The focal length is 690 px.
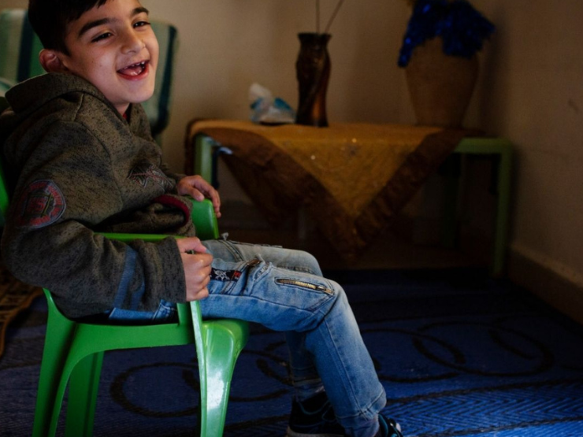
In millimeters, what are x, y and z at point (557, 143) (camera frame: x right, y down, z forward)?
(783, -220, 2020)

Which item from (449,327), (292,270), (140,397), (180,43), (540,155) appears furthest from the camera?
(180,43)

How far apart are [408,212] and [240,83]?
0.89 meters

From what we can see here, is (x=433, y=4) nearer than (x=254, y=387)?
No

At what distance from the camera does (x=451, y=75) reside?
232 centimetres

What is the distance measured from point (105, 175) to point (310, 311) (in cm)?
34

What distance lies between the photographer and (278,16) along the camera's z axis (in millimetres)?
2851

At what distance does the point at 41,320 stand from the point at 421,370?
0.96 m

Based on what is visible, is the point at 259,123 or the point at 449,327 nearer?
the point at 449,327

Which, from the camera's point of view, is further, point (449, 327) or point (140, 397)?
point (449, 327)

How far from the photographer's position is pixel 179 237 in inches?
35.3

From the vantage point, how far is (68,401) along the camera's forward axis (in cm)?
116

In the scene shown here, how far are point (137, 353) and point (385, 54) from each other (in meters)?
1.86

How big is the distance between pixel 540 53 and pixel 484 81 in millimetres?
403

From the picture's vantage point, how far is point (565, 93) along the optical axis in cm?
198

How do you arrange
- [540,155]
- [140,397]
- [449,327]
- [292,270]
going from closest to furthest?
[292,270] < [140,397] < [449,327] < [540,155]

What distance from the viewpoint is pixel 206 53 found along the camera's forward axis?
285 centimetres

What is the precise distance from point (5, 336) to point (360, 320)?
2.90ft

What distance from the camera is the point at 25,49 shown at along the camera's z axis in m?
2.62

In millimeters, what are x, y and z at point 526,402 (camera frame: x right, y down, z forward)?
(475, 372, 1389)

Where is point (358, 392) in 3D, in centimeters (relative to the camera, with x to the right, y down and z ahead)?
(10, 26, 102)

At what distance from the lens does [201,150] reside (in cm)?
214

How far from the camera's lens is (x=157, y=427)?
1248 mm
